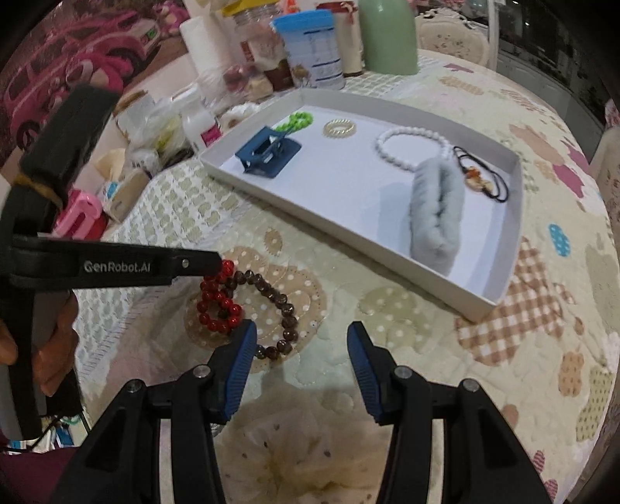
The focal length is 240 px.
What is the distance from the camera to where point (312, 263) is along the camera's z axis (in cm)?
18.8

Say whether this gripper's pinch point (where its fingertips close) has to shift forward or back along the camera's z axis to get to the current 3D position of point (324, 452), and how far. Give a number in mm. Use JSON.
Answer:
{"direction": "back", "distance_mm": 36}

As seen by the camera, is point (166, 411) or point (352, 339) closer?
point (166, 411)

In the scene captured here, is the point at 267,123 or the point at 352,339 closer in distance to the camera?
the point at 352,339

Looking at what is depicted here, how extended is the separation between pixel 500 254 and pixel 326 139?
23.1 centimetres

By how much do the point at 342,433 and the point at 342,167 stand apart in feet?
0.760

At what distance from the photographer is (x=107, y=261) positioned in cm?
7.1

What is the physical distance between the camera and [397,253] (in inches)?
5.48

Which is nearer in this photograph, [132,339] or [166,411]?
[166,411]

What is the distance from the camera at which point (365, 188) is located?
21.0cm

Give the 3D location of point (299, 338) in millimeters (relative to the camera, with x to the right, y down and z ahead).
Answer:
(1, 52, 161)

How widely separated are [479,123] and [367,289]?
340mm

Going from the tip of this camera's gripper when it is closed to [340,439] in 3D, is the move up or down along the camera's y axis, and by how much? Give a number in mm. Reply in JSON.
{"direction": "down", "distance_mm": 53}

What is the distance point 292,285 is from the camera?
18.3cm

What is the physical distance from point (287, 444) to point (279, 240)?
15.8cm

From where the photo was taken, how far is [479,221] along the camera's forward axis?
0.548ft

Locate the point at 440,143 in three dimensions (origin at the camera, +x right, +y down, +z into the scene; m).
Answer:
(0.173, -0.148, 0.224)

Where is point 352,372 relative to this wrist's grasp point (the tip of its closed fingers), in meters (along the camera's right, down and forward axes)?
(0.034, 0.034, 0.013)

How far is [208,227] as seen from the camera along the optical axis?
23.7cm

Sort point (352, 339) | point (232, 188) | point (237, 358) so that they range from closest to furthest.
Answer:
point (237, 358) < point (352, 339) < point (232, 188)

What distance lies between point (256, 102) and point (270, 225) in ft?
1.044

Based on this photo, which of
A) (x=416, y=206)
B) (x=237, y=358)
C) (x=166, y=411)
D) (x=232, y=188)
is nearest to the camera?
(x=166, y=411)

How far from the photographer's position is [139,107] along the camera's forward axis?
0.892 feet

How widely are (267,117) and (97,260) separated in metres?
0.321

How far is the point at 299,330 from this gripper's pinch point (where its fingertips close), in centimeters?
3.7

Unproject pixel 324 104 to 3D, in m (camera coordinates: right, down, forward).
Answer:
(0.040, -0.249, 0.308)

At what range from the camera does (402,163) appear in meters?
0.212
